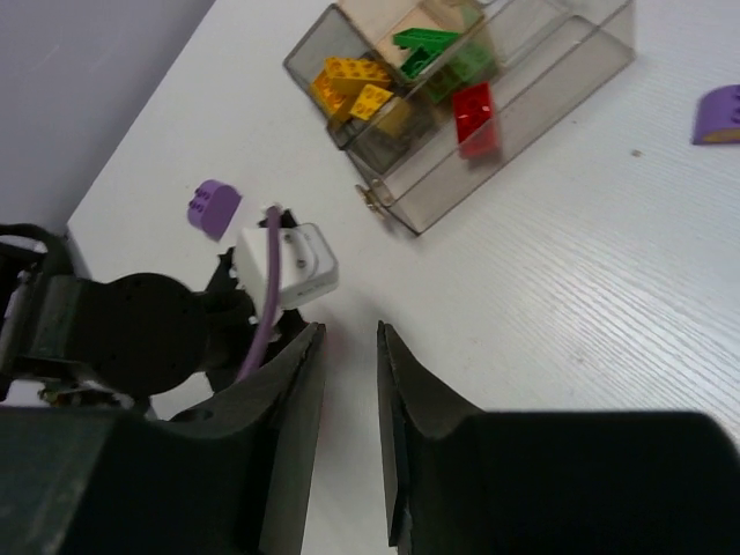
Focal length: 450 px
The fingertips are 21.6 cm off the table.
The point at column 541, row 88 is 4.8 cm above the table.
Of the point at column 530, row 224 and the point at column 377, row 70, the point at column 377, row 70 is higher.
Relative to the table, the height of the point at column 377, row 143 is 4.2 cm.
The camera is 33.9 cm above the table.
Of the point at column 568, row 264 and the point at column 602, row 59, the point at column 602, row 59 is higher.
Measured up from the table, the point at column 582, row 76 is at 2.6 cm.
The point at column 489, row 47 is 3.9 cm above the table.
